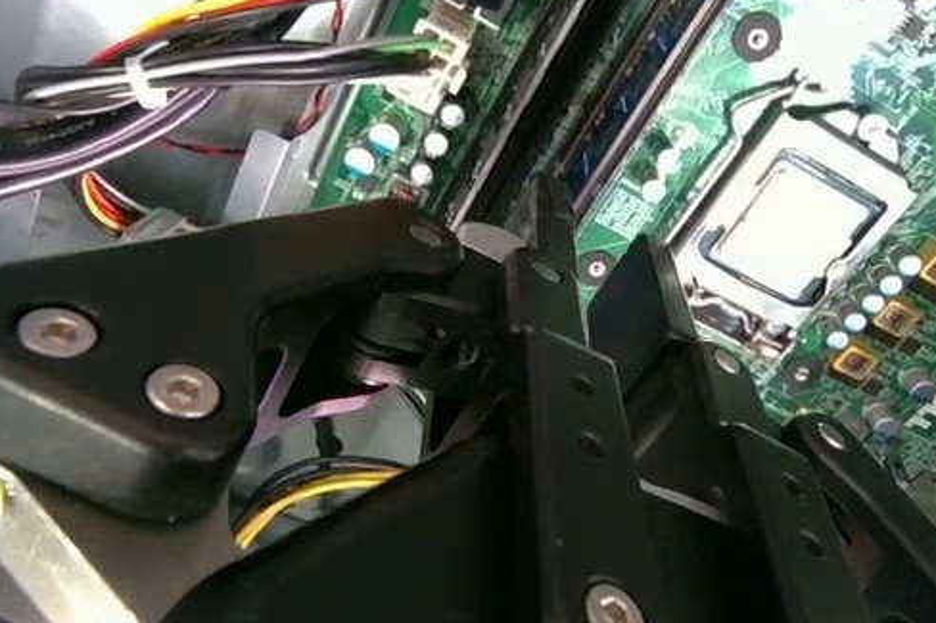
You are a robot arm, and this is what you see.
- the processor socket - width: 5.6 cm
